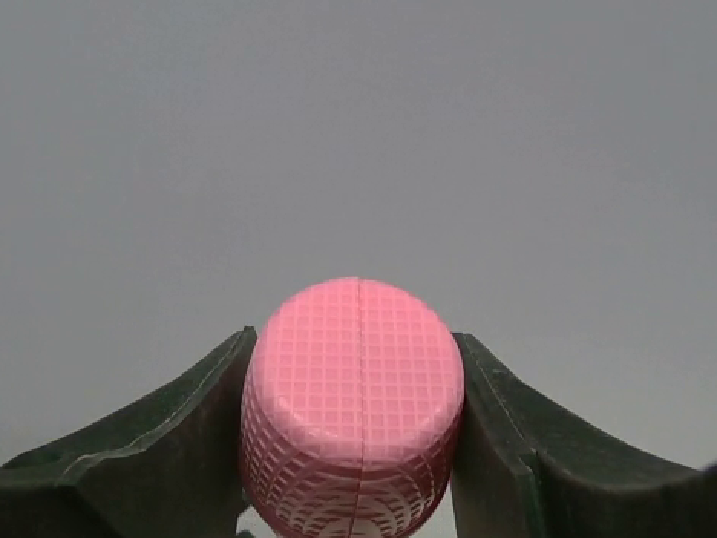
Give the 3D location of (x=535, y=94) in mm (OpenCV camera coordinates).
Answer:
(85, -84, 284)

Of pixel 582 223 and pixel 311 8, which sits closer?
pixel 311 8

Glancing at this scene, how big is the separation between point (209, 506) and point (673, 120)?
0.28 metres

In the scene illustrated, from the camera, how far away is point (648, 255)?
0.34 m

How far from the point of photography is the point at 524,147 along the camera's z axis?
303 millimetres

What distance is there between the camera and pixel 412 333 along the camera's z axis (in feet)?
0.38

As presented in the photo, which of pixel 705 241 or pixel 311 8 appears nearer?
pixel 311 8

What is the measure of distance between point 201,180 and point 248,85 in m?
0.06

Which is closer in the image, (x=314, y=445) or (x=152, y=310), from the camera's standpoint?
(x=314, y=445)

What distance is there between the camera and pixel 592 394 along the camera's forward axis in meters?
0.42

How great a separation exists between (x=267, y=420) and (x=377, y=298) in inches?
1.31

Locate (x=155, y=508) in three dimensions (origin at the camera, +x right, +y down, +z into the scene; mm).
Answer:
(-26, 30, 76)

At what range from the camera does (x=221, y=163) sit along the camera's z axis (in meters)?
0.32

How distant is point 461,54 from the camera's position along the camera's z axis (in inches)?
10.83

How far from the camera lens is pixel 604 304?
0.36 meters

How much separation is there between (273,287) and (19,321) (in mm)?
177

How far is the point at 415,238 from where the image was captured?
1.123ft

